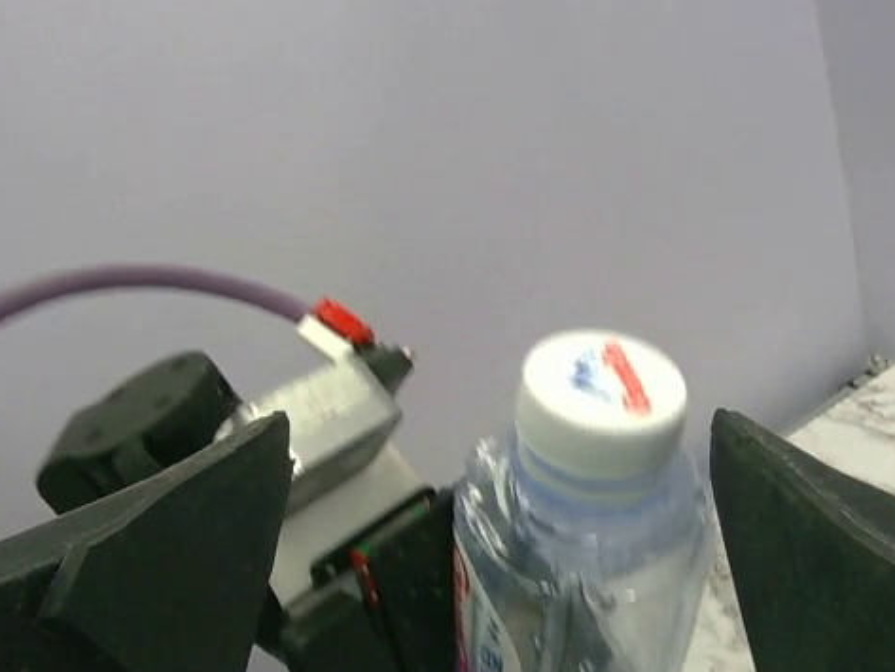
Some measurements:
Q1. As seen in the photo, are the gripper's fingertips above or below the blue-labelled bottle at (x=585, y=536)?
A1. above

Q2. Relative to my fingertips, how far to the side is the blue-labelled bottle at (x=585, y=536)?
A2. right 17 mm

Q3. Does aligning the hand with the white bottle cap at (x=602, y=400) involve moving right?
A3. yes

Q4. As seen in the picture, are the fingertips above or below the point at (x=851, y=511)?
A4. above

